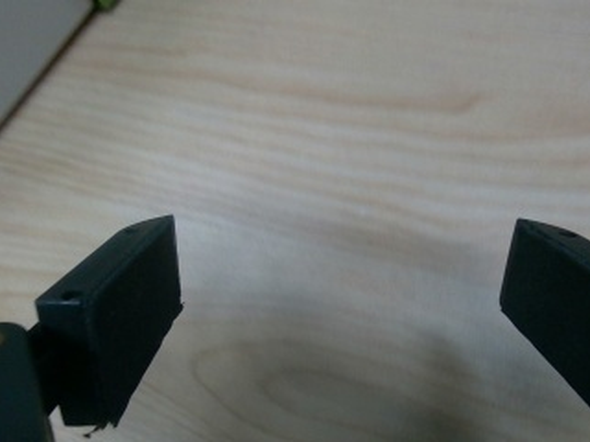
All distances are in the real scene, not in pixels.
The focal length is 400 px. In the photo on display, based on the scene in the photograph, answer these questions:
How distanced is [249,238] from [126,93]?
9.4cm

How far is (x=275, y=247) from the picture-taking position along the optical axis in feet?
0.44

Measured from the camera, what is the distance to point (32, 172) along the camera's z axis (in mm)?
156

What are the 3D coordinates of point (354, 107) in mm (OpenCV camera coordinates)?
(25, -47, 164)

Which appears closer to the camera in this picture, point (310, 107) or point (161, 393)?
point (161, 393)

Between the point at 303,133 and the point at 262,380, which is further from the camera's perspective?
the point at 303,133

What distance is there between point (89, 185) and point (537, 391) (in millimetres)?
162

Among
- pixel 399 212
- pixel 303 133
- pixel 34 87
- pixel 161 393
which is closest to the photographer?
pixel 161 393

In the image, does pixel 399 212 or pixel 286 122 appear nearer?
pixel 399 212

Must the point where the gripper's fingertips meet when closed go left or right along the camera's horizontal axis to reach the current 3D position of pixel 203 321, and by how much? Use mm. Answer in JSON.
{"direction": "left", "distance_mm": 38}

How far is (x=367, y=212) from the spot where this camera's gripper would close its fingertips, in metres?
0.03

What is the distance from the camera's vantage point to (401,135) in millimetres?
155

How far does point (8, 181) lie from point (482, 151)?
0.18 m

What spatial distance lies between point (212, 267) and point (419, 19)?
0.507 ft

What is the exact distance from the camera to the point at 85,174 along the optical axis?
0.506ft

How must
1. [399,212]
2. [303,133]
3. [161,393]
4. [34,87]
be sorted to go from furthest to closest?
[34,87] → [303,133] → [399,212] → [161,393]

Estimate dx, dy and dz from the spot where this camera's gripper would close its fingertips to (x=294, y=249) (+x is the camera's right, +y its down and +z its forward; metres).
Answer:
(-0.010, 0.003, 0.021)

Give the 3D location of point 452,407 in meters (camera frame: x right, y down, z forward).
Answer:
(0.042, 0.050, 0.107)

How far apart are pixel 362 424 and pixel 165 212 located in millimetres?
94

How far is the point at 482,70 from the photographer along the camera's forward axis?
0.562 feet

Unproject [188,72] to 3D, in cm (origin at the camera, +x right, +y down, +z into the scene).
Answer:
(-4.8, -6.7, 18.0)

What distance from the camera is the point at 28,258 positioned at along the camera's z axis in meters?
0.14

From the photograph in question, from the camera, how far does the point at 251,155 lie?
0.507 feet

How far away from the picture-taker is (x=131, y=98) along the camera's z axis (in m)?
0.17

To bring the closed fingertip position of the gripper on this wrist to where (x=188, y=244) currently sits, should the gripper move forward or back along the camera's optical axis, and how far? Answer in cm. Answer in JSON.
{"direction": "forward", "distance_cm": 2.4}

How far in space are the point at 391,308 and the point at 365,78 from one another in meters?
0.10

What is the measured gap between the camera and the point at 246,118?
0.539 ft
